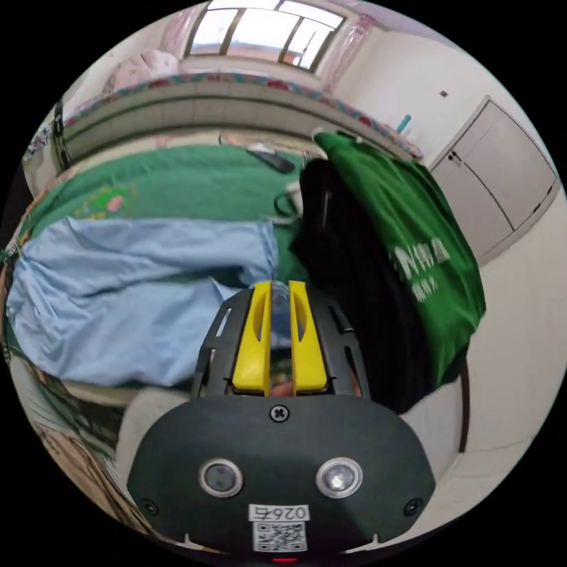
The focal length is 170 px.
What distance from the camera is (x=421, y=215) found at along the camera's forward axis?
232 millimetres

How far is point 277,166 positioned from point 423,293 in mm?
633

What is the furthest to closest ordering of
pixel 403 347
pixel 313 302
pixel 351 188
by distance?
1. pixel 351 188
2. pixel 403 347
3. pixel 313 302

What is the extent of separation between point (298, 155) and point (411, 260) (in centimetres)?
76.0

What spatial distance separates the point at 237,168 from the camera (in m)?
0.489

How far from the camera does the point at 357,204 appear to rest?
0.807 feet

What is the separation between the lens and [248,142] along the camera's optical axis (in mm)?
613

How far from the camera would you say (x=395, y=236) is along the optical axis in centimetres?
19.7

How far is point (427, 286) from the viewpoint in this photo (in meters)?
0.181

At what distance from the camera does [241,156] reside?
20.38 inches

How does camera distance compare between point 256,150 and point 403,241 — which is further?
point 256,150

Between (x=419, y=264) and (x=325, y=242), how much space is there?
150mm

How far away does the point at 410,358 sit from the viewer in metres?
0.160

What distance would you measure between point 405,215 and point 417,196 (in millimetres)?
105

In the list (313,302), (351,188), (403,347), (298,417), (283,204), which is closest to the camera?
(298,417)

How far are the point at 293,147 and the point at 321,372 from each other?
1027 millimetres

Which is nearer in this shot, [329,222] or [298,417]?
[298,417]

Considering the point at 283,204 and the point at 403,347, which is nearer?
the point at 403,347

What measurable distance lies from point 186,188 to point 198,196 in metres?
0.061

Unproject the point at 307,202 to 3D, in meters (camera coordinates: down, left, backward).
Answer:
(-0.168, -0.043, -0.306)

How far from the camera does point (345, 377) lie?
0.198 feet

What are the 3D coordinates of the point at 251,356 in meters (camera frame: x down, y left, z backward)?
(0.031, 0.015, -0.070)

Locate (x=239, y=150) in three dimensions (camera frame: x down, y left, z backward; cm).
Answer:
(-56.0, 19.0, -53.1)
